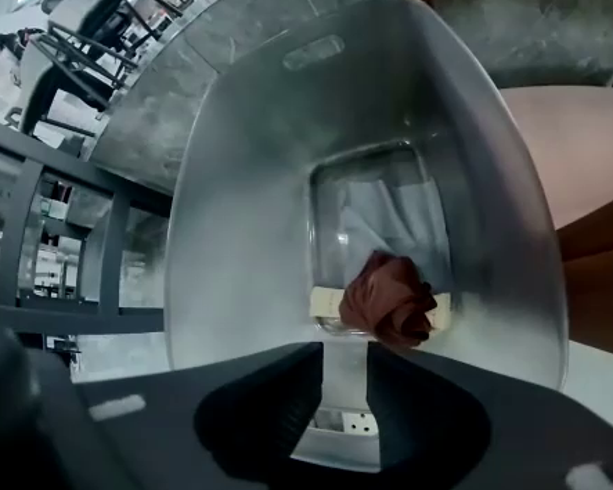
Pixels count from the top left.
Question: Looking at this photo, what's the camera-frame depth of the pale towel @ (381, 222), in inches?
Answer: approximately 12.5 in

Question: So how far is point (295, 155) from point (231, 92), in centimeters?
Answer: approximately 16.6 cm

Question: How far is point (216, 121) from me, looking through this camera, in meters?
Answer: approximately 0.231 m

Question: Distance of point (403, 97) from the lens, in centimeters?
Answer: approximately 24.3 cm

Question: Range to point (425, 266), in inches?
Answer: approximately 11.0 in

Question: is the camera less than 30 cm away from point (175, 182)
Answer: nope

